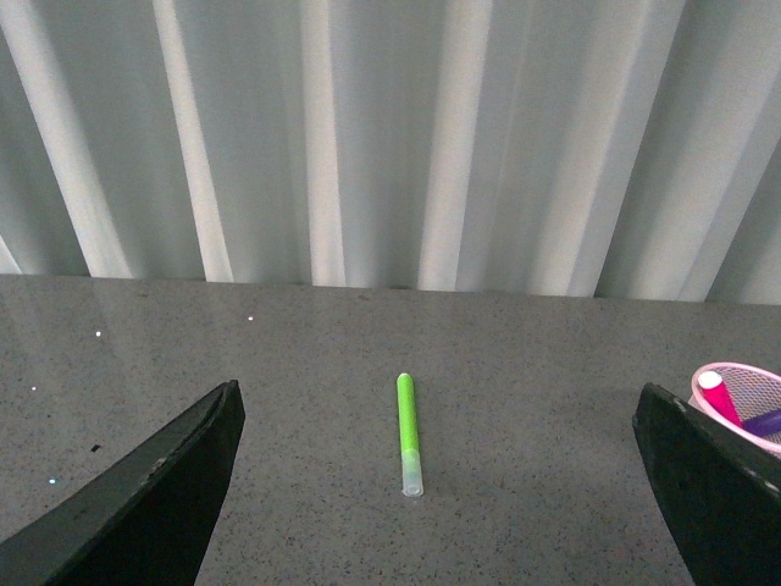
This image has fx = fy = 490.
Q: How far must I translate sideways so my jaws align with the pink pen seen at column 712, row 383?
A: 24.8 cm to the right
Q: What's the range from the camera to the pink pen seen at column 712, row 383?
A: 38.5 cm
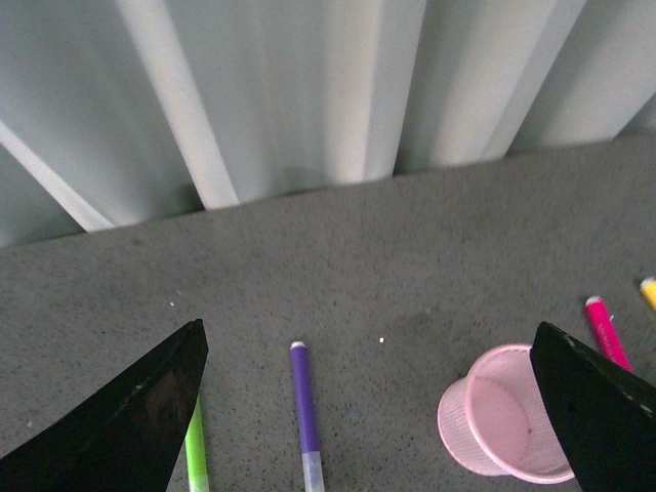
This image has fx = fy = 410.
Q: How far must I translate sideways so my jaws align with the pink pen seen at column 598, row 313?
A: 26.7 cm to the right
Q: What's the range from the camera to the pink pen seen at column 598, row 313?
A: 41.3 cm
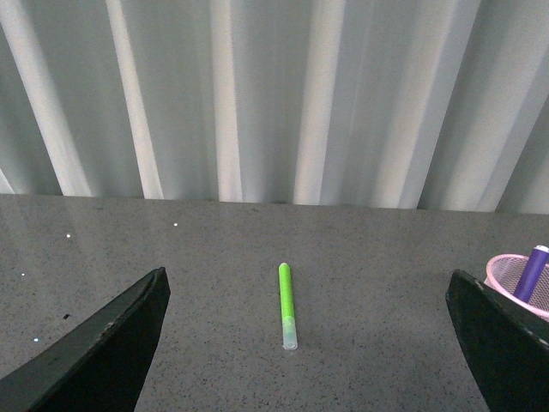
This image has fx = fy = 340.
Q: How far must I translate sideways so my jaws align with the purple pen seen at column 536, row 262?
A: 29.0 cm to the right
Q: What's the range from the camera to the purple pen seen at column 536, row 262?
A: 38.5 cm
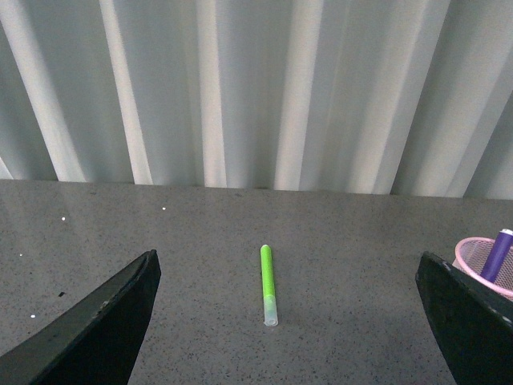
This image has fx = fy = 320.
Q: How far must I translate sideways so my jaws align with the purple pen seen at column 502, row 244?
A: 29.1 cm to the right
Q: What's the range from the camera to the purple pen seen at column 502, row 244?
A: 38.4 cm
